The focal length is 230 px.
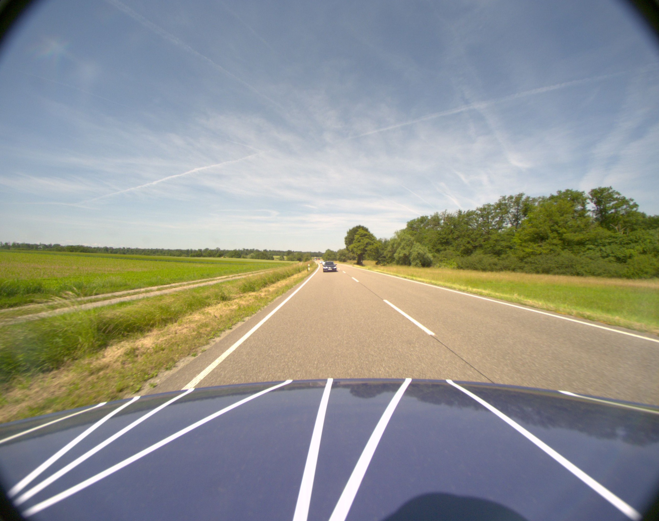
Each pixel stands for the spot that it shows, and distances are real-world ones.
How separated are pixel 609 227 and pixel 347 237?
2482 inches

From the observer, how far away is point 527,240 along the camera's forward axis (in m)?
54.7

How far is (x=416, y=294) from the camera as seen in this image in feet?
34.6

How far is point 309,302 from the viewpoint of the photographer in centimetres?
935

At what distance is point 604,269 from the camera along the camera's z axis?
3818 centimetres

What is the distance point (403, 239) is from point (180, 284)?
216 ft

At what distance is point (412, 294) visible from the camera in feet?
35.3

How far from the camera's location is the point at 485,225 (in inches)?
2682

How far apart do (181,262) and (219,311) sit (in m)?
53.6

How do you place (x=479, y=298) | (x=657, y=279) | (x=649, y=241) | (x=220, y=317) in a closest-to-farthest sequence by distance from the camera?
(x=220, y=317) → (x=479, y=298) → (x=657, y=279) → (x=649, y=241)

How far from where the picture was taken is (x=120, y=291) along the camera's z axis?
489 inches

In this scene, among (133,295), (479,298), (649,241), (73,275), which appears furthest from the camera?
(649,241)

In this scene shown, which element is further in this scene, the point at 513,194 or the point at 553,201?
the point at 513,194

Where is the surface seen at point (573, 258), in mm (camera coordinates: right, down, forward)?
(43483, -768, 41468)

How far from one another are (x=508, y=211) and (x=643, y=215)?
25539 mm

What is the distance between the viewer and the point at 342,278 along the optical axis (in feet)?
67.9

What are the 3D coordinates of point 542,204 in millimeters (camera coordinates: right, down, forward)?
(46655, -12798, 50934)

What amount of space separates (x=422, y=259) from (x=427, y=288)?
207ft

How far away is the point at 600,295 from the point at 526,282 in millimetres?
9158

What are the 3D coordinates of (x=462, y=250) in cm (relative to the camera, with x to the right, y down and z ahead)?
(4191, -393, 7350)

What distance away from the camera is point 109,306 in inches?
332

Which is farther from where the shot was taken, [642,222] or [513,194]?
[513,194]

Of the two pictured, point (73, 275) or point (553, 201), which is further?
point (553, 201)
